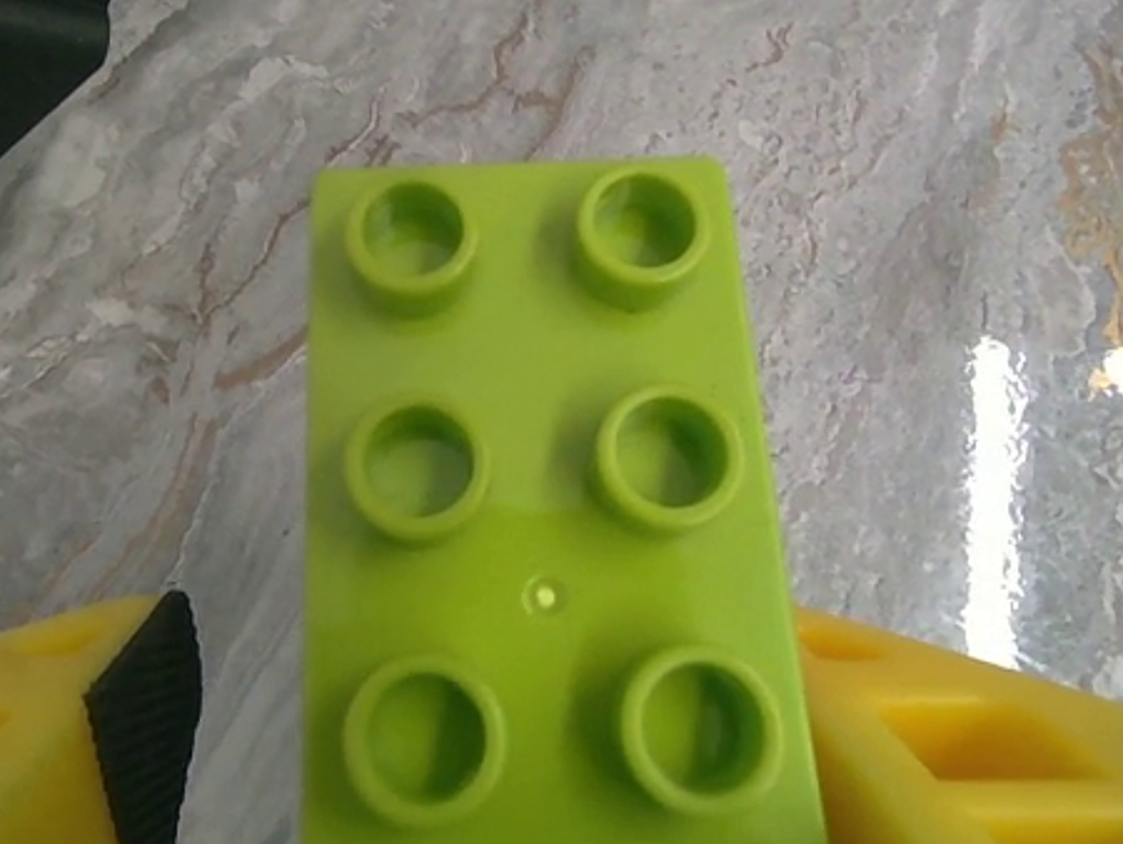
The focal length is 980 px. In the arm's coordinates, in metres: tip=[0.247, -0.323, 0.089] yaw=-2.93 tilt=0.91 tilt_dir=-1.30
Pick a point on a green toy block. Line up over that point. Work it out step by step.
Green toy block: at (555, 687)
Where the gripper would land: (445, 652)
Offset right in the picture ≈ 0.010 m
Offset up in the picture ≈ -0.005 m
Picture right, in the arm's axes = (cos(yaw), sin(yaw)) = (cos(-2.93), sin(-2.93)) = (-0.978, -0.210)
Picture up, in the arm's axes = (-sin(yaw), cos(yaw)) = (0.210, -0.978)
Move = offset right * picture right + offset up * picture up = 0.010 * (-0.978, -0.210) + (-0.005) * (0.210, -0.978) = (-0.011, 0.003) m
Target = tip + move = (0.247, -0.323) + (-0.011, 0.003) = (0.236, -0.320) m
Length of the move = sqrt((-0.011)^2 + 0.003^2) = 0.011 m
Lined up to begin with (within 0.02 m)? 0.011 < 0.02, so yes
